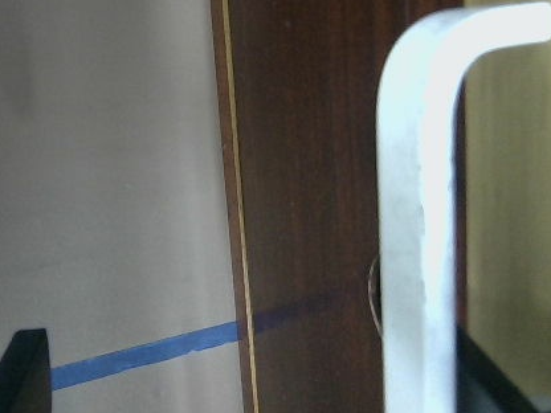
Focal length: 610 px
The gripper tips — how far from the silver handle at (413, 223)? Use mm. Use a full sentence.
The straight-line distance between the gripper tips and the silver handle at (413, 223) is 69 mm.
